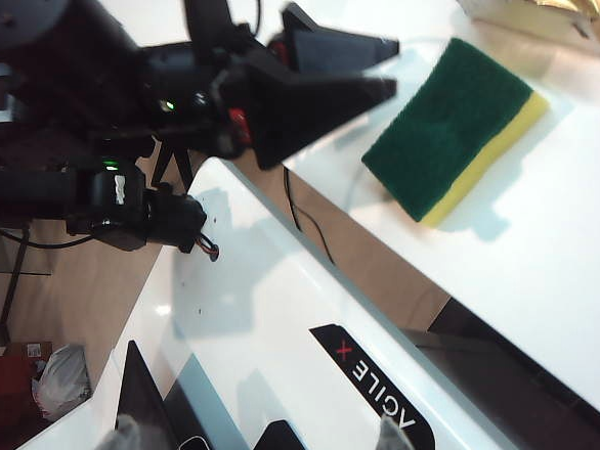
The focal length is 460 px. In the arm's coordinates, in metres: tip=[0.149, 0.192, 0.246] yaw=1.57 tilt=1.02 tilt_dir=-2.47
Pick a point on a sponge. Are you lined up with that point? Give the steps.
Sponge: pixel (473, 107)
Where the gripper would land if it went straight down: (589, 372)
Offset right in the image ≈ -0.042 m
Offset up in the image ≈ 0.155 m
Image right, in the arm's axes = (cos(yaw), sin(yaw)) = (cos(1.57), sin(1.57)) = (0.001, 1.000)
Image up, in the arm's axes = (-sin(yaw), cos(yaw)) = (-1.000, 0.001)
Move = offset right × image right + offset up × image up = -0.042 × (0.001, 1.000) + 0.155 × (-1.000, 0.001) = (-0.155, -0.042) m
Goal = tip + move = (0.149, 0.192) + (-0.155, -0.042) = (-0.006, 0.150) m
Length of the move = √((-0.155)² + (-0.042)²) = 0.161 m
Lined up (within 0.02 m)? 0.161 ≥ 0.02, so no
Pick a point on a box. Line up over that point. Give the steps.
Box: pixel (587, 25)
Where the gripper would land if it went straight down: (589, 372)
Offset right in the image ≈ 0.025 m
Offset up in the image ≈ 0.171 m
Image right, in the arm's axes = (cos(yaw), sin(yaw)) = (cos(1.57), sin(1.57)) = (0.001, 1.000)
Image up, in the arm's axes = (-sin(yaw), cos(yaw)) = (-1.000, 0.001)
Move = offset right × image right + offset up × image up = 0.025 × (0.001, 1.000) + 0.171 × (-1.000, 0.001) = (-0.171, 0.025) m
Goal = tip + move = (0.149, 0.192) + (-0.171, 0.025) = (-0.022, 0.217) m
Length of the move = √((-0.171)² + 0.025²) = 0.173 m
Lined up to begin with (within 0.02 m)? 0.173 ≥ 0.02, so no
